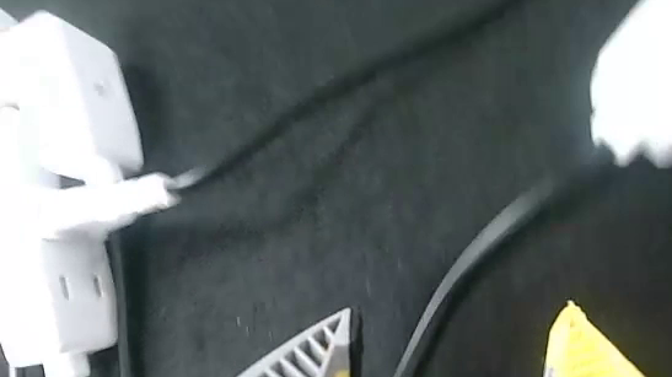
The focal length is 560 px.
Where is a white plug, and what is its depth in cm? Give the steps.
Position in the image: (66, 114)
Edges: (88, 36), (88, 373)
Size in the image = 373 - 36 = 337 px
Physical size ≈ 10.7 cm
Distance from the camera = focal length × physical size / size in the image = 560 × 10.7 / 337 = 17.8 cm
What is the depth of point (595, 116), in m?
0.151
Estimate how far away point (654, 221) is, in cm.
14.7
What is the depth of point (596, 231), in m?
0.150
